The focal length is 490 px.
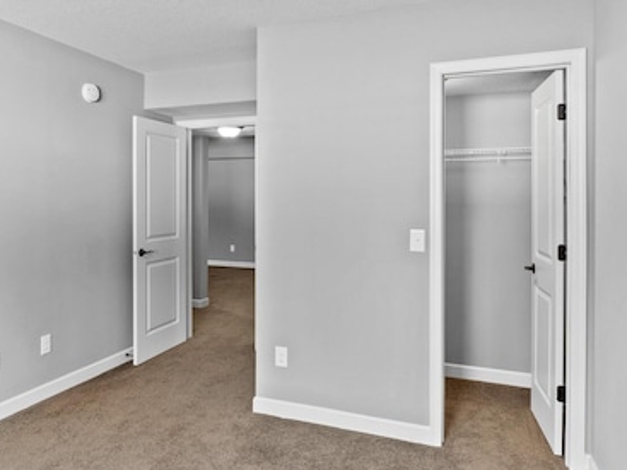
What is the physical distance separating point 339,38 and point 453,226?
70.3 inches

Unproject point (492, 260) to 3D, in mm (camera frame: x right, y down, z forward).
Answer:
(1326, 176, 3859)

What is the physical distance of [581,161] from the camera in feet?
8.08

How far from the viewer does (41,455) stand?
8.32 feet

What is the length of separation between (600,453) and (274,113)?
238cm

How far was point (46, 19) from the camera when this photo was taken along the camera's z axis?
2.78 metres

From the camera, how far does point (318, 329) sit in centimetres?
303

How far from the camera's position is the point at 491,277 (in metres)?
3.88

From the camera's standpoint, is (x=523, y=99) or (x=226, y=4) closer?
(x=226, y=4)

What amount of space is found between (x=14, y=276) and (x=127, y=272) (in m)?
1.13

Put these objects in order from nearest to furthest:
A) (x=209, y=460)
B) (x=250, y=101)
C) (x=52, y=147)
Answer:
1. (x=209, y=460)
2. (x=52, y=147)
3. (x=250, y=101)

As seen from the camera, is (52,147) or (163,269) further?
(163,269)

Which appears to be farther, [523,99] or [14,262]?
[523,99]

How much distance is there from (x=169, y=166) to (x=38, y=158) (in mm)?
1259

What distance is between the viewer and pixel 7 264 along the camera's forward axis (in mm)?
2909

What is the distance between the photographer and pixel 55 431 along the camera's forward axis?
9.18 feet

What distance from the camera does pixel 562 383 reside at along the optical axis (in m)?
2.70

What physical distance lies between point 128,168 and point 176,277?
110 cm

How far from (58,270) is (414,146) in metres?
2.54

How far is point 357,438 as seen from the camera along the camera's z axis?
2898 millimetres

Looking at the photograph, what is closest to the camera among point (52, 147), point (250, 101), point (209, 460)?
point (209, 460)

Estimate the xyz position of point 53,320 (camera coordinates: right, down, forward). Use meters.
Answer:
(-1.83, 0.59, 3.29)

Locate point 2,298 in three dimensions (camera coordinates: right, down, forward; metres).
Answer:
(-1.95, 0.39, 2.89)
